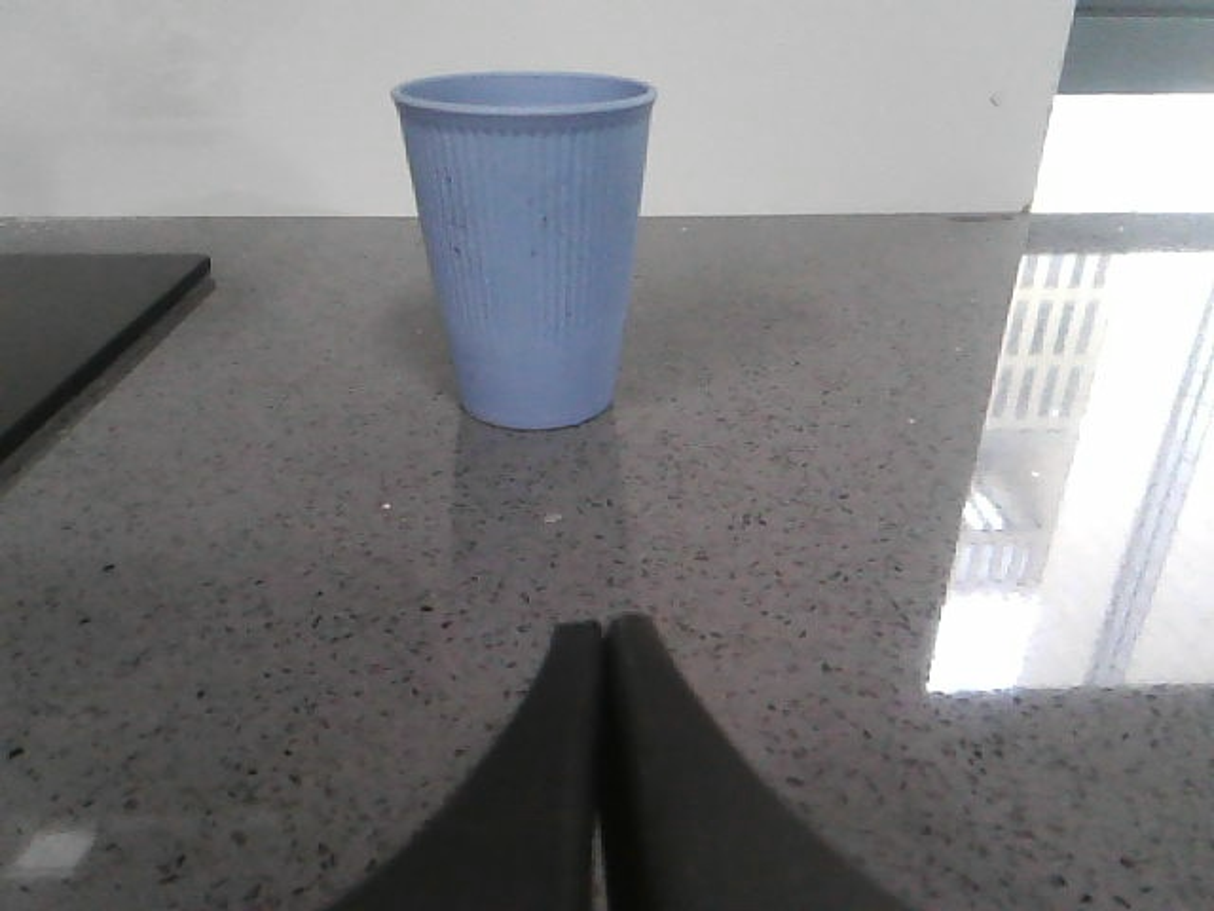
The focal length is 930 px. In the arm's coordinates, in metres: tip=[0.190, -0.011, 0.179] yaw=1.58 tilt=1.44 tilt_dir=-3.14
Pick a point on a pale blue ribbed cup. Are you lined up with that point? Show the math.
Pale blue ribbed cup: at (528, 249)
Where the gripper would land if lowered straight down: below the image
Offset right in the image ≈ -0.026 m
Offset up in the image ≈ 0.186 m
Image right, in the arm's axes = (cos(yaw), sin(yaw)) = (cos(1.58), sin(1.58)) = (-0.009, 1.000)
Image up, in the arm's axes = (-sin(yaw), cos(yaw)) = (-1.000, -0.009)
Move = offset right * image right + offset up * image up = -0.026 * (-0.009, 1.000) + 0.186 * (-1.000, -0.009) = (-0.186, -0.028) m
Goal = tip + move = (0.190, -0.011) + (-0.186, -0.028) = (0.004, -0.039) m
Length of the move = sqrt((-0.186)^2 + (-0.028)^2) = 0.188 m
Lined up (within 0.02 m)? 0.188 >= 0.02, so no
